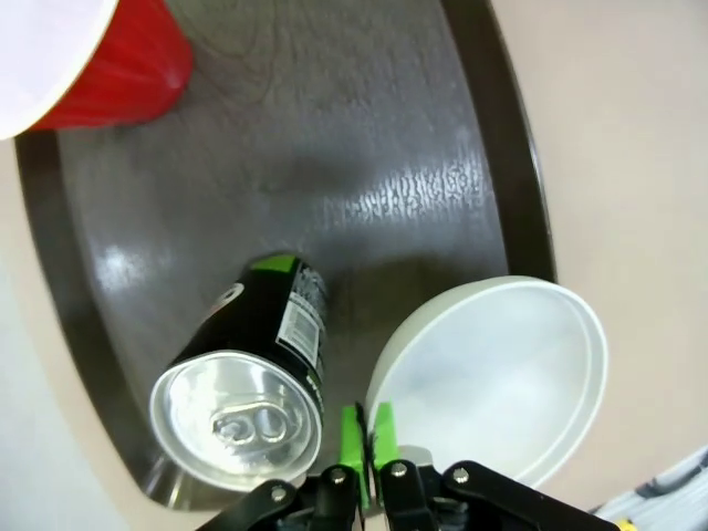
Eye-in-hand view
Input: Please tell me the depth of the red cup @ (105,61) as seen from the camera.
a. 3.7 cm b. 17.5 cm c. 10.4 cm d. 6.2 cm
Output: c
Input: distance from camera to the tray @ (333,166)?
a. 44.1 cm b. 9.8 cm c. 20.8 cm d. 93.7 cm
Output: c
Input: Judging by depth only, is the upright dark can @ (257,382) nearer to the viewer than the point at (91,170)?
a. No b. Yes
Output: b
